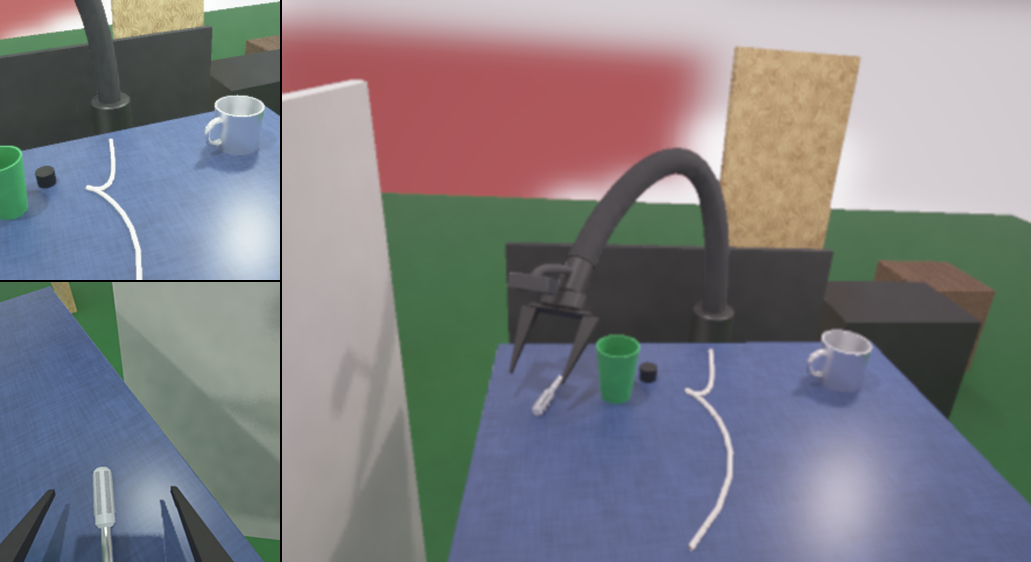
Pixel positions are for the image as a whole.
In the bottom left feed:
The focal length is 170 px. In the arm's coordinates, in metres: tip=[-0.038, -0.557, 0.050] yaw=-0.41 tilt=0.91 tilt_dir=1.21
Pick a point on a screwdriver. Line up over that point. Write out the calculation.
Screwdriver: at (104, 512)
Going straight down, the gripper lands at: (119, 498)
Offset right in the image ~ -0.012 m
Offset up in the image ~ -0.013 m
Image right, in the arm's axes = (cos(yaw), sin(yaw)) = (cos(-0.41), sin(-0.41)) = (0.917, -0.399)
Image up, in the arm's axes = (-sin(yaw), cos(yaw)) = (0.399, 0.917)
Move = offset right * image right + offset up * image up = -0.012 * (0.917, -0.399) + (-0.013) * (0.399, 0.917) = (-0.016, -0.007) m
Goal = tip + move = (-0.038, -0.557) + (-0.016, -0.007) = (-0.054, -0.564) m
Distance to move = sqrt((-0.016)**2 + (-0.007)**2) = 0.017 m
Lined up to begin with (within 0.02 m)? 0.017 < 0.02, so yes
